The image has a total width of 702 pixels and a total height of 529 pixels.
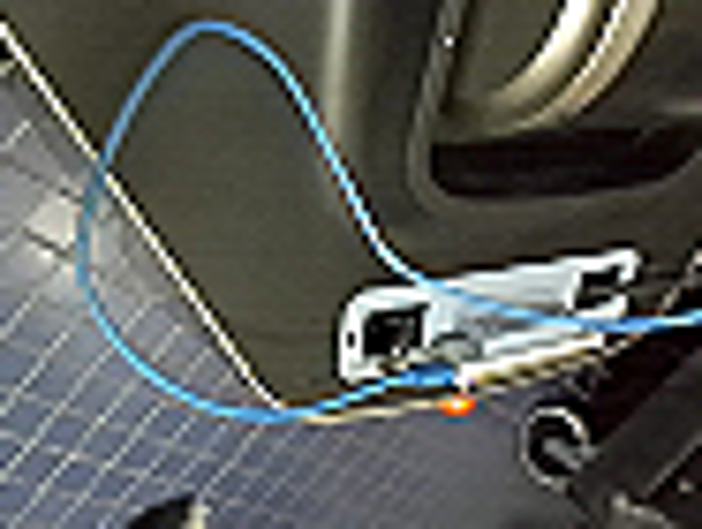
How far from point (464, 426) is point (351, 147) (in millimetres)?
873

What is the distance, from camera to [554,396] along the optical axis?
1192 mm

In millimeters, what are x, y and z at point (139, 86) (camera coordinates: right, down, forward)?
(-68, -57, 210)

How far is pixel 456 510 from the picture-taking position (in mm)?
1232

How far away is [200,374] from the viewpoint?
2.493 feet

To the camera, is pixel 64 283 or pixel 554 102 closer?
pixel 554 102

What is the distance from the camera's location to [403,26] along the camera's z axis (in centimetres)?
27.8

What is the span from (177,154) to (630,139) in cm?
28.7

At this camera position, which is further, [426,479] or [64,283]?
[426,479]

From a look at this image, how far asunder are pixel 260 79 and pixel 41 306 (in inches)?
17.43

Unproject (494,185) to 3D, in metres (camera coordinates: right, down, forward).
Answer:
(0.071, -0.040, 0.349)

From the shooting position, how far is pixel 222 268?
29.9 centimetres

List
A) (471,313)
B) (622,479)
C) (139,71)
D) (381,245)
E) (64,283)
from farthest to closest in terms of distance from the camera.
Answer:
(622,479) > (64,283) > (471,313) > (381,245) > (139,71)

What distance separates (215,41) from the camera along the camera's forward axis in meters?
0.26

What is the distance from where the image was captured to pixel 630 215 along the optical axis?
434 millimetres

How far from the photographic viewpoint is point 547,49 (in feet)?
0.81

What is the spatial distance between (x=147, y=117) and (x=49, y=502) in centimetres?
64.6

